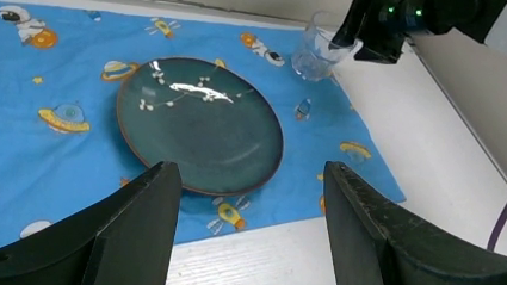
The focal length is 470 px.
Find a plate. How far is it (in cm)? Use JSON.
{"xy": [187, 112], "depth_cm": 59.3}
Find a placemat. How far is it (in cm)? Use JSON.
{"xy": [39, 70], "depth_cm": 54.3}
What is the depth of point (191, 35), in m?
0.706
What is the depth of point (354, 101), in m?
0.786
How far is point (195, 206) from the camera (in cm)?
51.8
